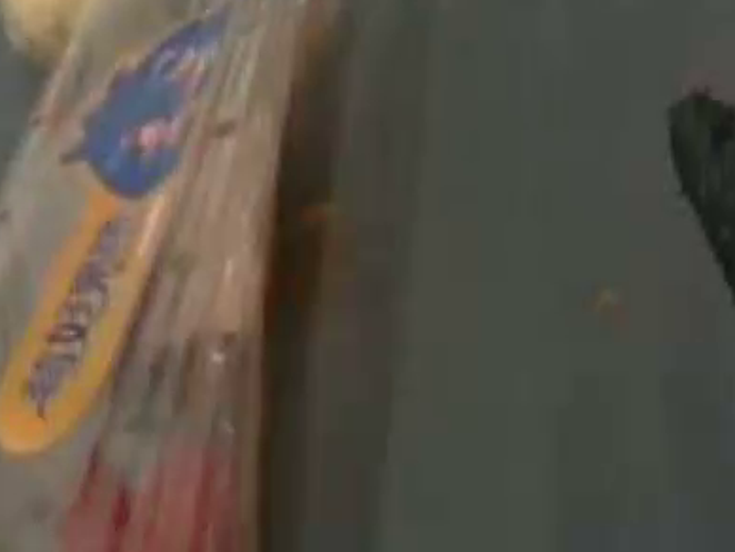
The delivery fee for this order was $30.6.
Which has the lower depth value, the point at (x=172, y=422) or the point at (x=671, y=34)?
The point at (x=172, y=422)
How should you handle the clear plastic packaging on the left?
Gently, without squeezing or tearing it.
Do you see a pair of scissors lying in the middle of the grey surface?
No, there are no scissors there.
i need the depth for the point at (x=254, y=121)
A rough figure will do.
~23 centimeters
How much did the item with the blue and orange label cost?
Can't tell from the photo.
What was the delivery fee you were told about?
$30.6
